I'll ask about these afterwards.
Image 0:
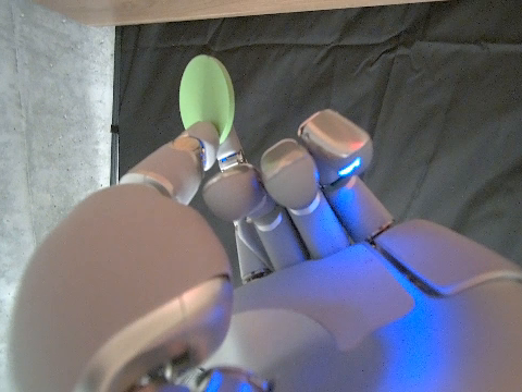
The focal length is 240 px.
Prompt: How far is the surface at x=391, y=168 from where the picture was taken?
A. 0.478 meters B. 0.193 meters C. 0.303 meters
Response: A

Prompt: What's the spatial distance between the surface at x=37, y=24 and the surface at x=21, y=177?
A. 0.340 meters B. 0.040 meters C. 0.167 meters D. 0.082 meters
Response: A

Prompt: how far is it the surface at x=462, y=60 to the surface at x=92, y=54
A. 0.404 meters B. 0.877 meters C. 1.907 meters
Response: B

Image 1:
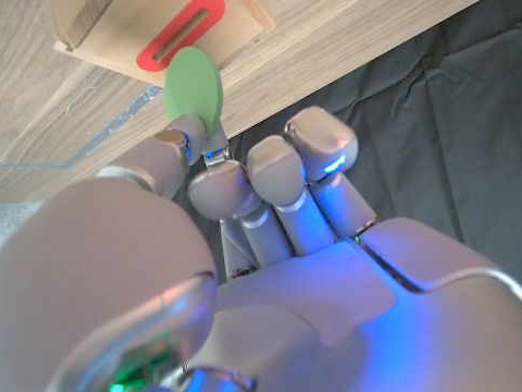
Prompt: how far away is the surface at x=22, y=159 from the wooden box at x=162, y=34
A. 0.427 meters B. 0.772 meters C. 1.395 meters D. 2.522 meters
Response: A

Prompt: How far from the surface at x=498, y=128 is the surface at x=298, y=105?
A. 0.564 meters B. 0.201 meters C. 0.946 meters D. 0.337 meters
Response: D

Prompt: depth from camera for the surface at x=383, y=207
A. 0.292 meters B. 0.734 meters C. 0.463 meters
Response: C

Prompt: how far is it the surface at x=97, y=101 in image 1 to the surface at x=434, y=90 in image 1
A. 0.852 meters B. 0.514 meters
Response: B

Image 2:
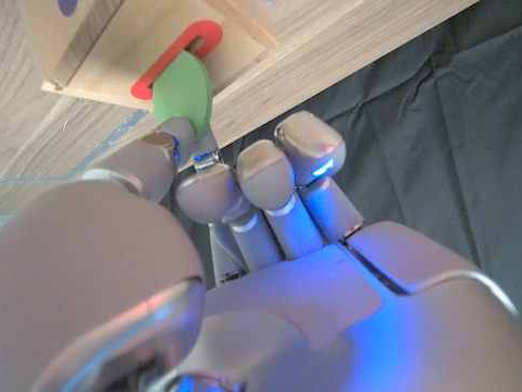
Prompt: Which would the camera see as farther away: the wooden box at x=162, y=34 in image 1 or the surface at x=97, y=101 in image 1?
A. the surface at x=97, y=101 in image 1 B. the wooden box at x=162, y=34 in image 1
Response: A

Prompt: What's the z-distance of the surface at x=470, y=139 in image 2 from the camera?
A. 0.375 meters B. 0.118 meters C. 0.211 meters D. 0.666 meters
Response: A

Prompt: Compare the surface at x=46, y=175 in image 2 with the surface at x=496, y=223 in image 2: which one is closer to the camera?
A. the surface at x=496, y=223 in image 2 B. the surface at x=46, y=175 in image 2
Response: A

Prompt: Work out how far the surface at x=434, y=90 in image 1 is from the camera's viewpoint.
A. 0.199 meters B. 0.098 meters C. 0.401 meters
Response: C

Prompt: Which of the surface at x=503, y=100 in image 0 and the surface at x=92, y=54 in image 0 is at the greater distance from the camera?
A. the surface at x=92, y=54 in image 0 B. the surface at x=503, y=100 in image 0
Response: A

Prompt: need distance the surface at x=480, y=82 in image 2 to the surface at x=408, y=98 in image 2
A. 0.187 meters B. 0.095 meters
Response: B

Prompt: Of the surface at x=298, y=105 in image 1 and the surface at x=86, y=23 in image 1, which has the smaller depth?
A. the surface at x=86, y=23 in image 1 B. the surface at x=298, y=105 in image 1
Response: A

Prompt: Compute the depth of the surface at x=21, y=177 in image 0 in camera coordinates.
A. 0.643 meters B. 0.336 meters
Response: A

